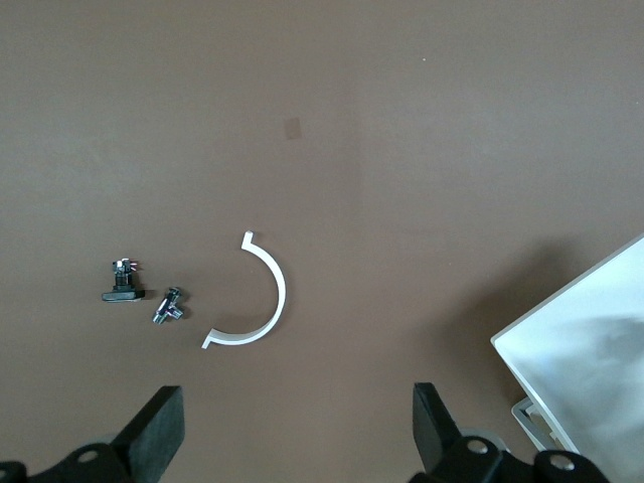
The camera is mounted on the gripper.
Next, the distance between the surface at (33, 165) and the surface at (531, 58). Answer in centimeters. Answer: 75.8
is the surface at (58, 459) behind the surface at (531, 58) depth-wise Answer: Yep.
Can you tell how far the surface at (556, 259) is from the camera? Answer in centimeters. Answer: 60.3
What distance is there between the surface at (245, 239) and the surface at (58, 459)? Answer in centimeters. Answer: 49.7
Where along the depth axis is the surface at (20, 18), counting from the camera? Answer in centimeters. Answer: 55.6
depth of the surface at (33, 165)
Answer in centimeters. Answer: 58.6
